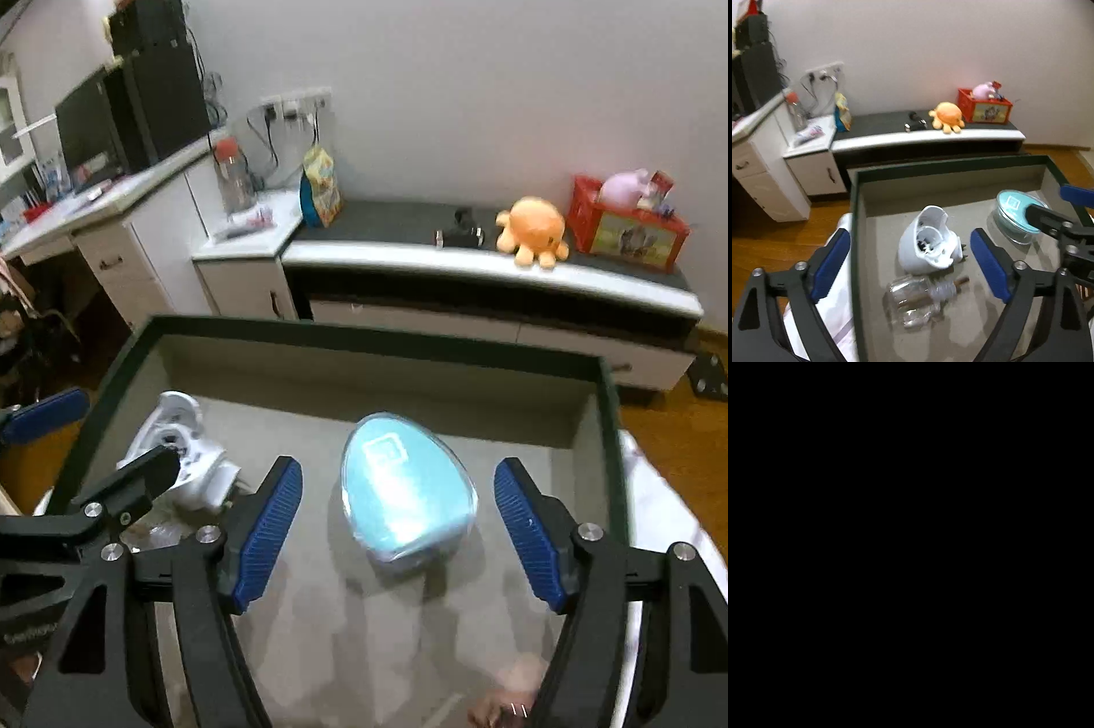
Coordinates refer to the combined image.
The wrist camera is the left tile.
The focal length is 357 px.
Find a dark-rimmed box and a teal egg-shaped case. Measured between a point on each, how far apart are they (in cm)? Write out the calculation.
Dark-rimmed box: pixel (605, 377), depth ≈ 14.9 cm
Teal egg-shaped case: pixel (409, 492), depth ≈ 14.5 cm
Difference in the image plane ≈ 10.6 cm
Depth difference = 14.9 − 14.5 = 0.4 cm
Total distance = √(difference in the image plane² + depth difference²) = √(10.6² + 0.4²) = 10.6 cm
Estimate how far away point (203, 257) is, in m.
0.86
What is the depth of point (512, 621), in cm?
13.1
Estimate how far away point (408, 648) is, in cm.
12.7
